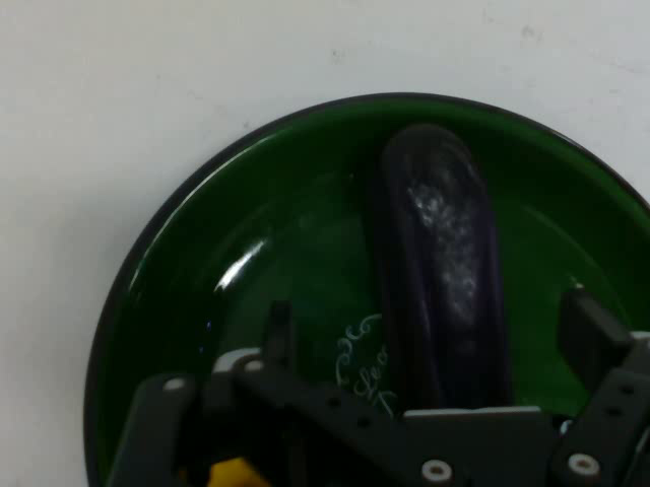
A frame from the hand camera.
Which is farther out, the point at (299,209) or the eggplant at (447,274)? point at (299,209)
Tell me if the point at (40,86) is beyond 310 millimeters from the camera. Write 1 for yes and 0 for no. 0
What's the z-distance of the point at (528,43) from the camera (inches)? 10.0
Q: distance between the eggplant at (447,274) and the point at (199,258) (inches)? 3.5
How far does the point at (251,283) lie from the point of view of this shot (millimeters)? 227
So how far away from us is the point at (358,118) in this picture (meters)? 0.216
